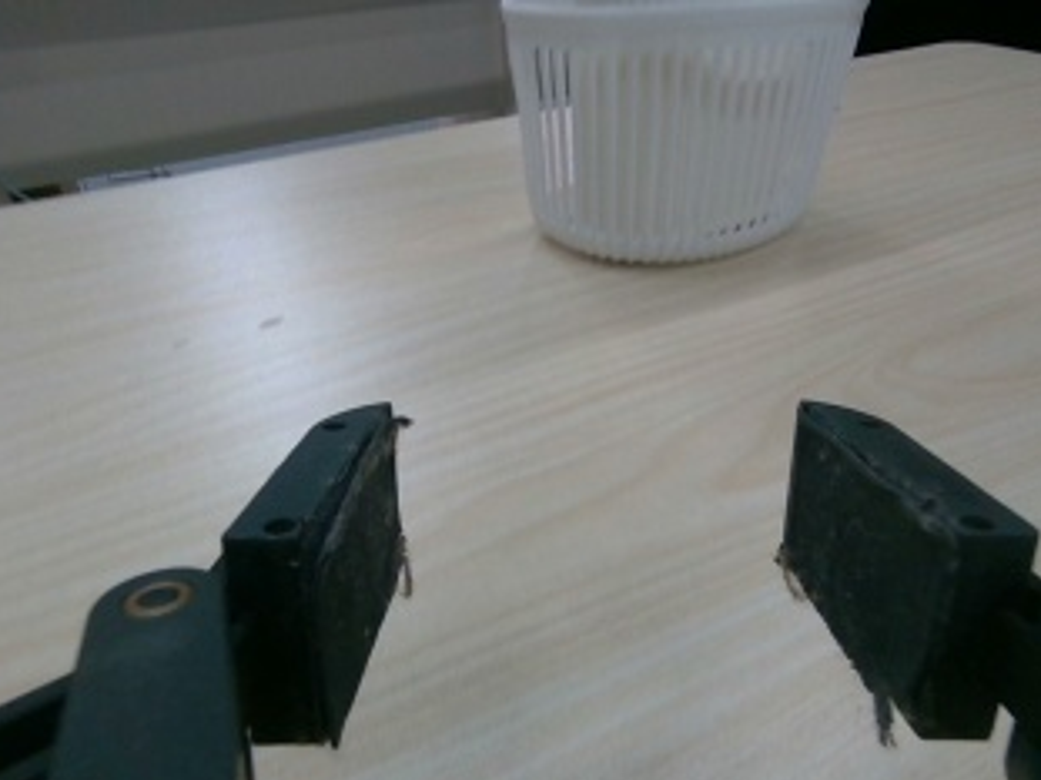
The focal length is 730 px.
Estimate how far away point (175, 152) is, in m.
1.445
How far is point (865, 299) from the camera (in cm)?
27.3
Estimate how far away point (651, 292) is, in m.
0.282
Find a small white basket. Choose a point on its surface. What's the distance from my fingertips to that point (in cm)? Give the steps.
Where the fingertips would meet: at (600, 450), depth ≈ 11.4 cm
Small white basket: at (677, 92), depth ≈ 25.0 cm
Ahead = object depth - fingertip depth = 25.0 - 11.4 = 13.6 cm
Right of the fingertips ≈ 3.8 cm
Down from the fingertips ≈ -11.4 cm
Total distance = √(ahead² + right² + down²) = √(13.6² + 3.8² + (-11.4)²) = 18.1 cm
